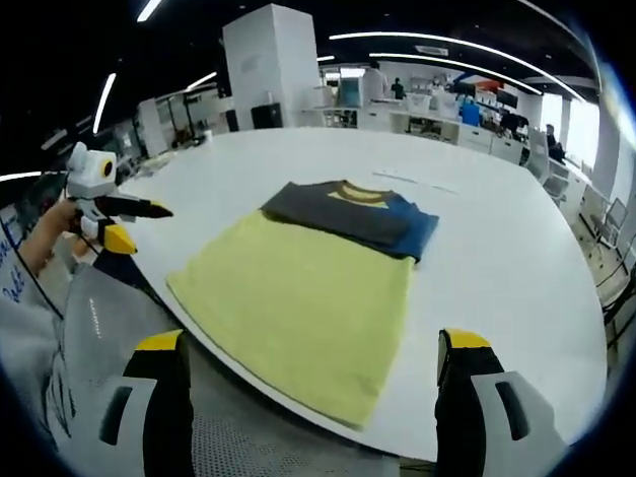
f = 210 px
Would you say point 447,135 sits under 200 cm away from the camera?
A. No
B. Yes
A

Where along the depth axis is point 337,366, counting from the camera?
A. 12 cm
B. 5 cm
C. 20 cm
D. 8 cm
C

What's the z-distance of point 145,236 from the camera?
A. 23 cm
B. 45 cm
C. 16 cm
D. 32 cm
B

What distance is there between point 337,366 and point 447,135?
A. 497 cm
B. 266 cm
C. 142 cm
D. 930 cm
A

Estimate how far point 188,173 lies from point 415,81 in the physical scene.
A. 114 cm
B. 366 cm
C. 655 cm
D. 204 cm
C

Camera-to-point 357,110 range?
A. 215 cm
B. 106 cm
A

